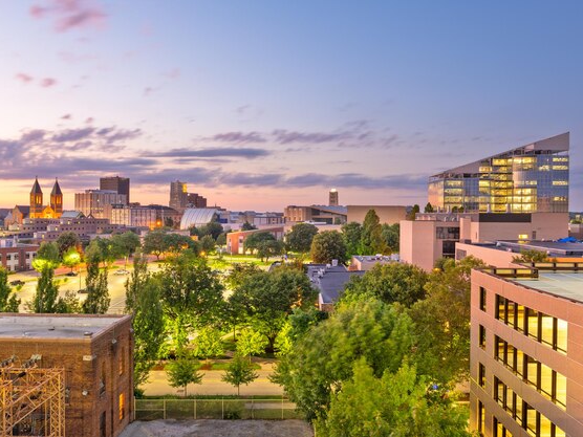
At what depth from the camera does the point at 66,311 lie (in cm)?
4477

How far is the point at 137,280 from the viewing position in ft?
148

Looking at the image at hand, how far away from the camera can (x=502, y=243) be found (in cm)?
7319

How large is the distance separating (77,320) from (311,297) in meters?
27.4

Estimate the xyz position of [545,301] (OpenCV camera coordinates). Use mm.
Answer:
(11338, 3701, 22897)

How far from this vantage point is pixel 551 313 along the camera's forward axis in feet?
73.4

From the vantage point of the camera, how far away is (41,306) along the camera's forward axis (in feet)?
145

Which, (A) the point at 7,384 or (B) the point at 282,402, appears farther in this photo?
(B) the point at 282,402

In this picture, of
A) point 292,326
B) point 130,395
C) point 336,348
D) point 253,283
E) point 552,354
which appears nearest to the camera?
point 552,354

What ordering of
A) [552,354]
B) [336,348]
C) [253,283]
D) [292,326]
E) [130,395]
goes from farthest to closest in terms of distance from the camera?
[253,283]
[292,326]
[130,395]
[336,348]
[552,354]

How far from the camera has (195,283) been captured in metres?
52.3

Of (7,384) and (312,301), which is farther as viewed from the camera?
(312,301)

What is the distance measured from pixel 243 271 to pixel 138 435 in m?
46.5

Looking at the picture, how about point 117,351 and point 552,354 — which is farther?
point 117,351

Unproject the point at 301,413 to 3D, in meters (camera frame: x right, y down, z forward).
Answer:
(0.62, 12.14, 31.90)

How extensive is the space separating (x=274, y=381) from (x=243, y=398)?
8.73 ft

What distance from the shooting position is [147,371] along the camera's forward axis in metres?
39.4

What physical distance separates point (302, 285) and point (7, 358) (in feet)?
105

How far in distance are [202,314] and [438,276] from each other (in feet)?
76.5

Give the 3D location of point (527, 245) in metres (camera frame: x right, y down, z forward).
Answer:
(30.51, 3.54, 66.25)

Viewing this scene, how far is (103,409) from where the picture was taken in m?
30.3

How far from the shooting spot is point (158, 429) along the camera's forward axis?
34.0 metres

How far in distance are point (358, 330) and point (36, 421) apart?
18846 millimetres
